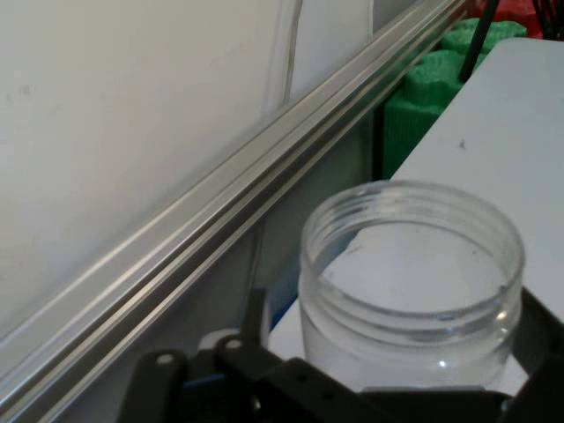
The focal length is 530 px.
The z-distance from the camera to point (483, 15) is 69.3cm.
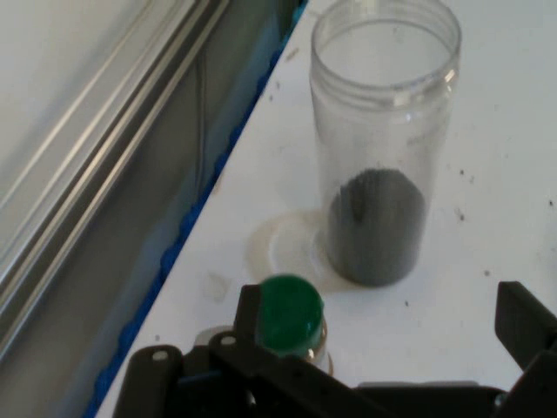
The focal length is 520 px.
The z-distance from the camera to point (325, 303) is 35.2cm.
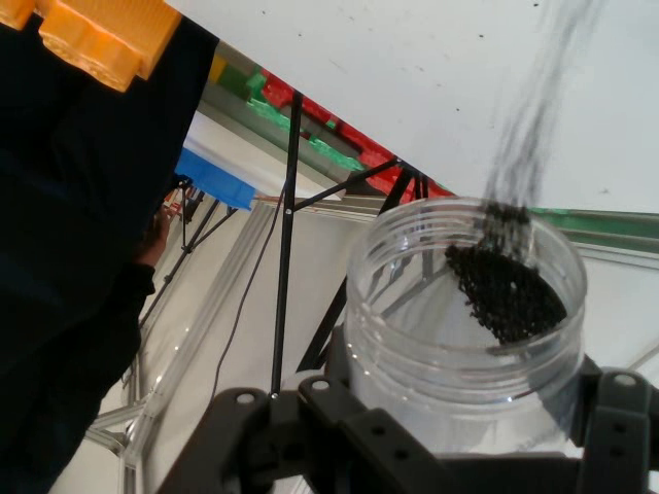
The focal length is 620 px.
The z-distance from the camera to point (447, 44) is 47.0cm.
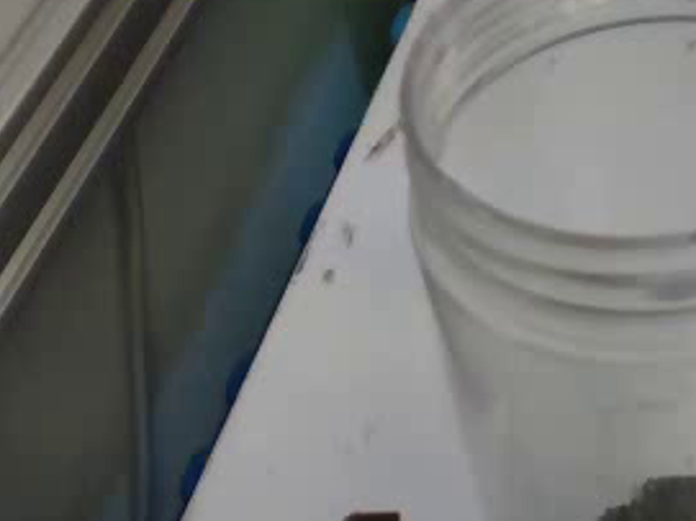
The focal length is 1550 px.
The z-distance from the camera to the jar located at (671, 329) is 17.4cm.
